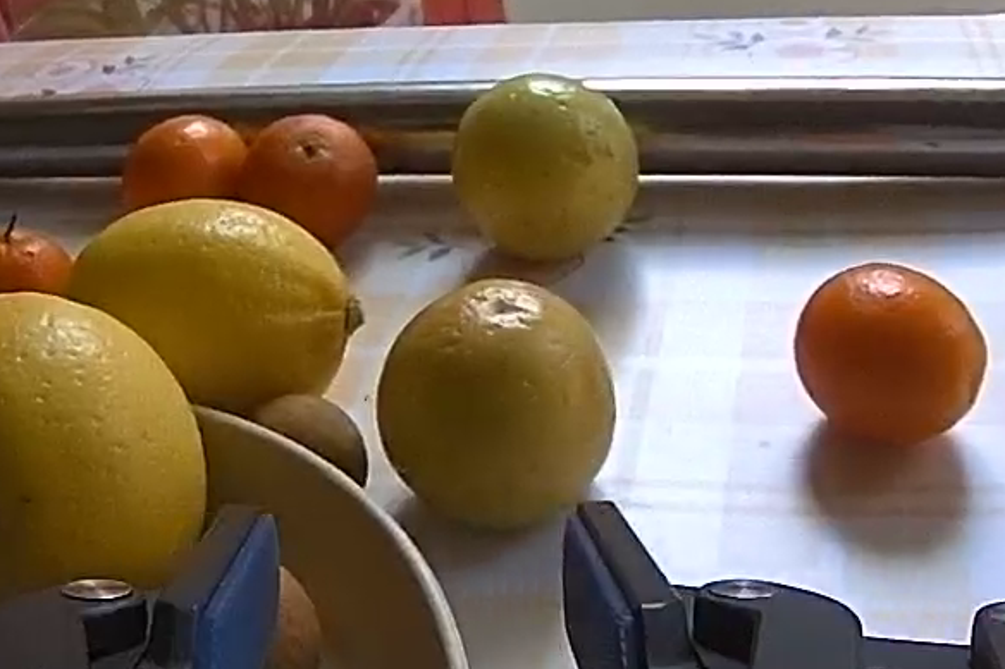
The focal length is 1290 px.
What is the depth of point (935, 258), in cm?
31.2
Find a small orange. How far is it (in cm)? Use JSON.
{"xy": [883, 344], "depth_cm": 24.2}
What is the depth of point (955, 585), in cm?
21.6
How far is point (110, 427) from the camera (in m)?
0.208
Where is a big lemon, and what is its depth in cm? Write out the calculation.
Location: (233, 289)
Endpoints: (129, 213), (327, 381)
Size in pixels = sqrt((327 - 129)^2 + (381 - 213)^2) = 260 px
Physical size: about 5.6 cm
Depth = focal length * physical size / size in pixels = 1290 * 5.6 / 260 = 27.8 cm
